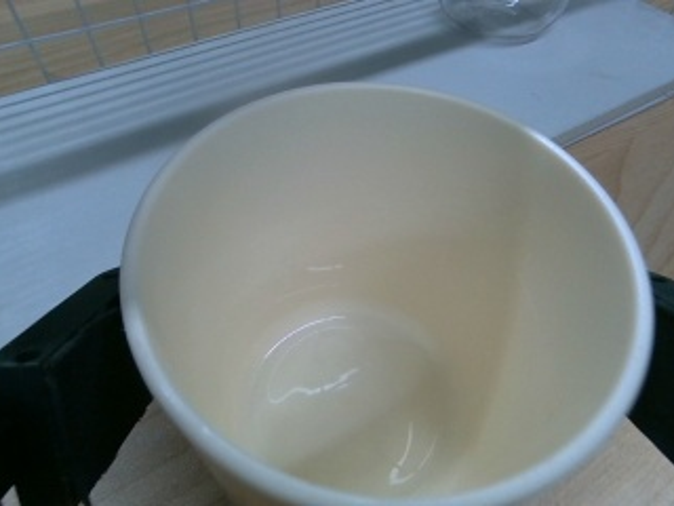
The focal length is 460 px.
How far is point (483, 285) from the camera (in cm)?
10.3
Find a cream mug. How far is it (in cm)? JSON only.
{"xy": [386, 296], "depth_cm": 12.8}
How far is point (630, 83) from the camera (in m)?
0.230
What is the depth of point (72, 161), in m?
0.184
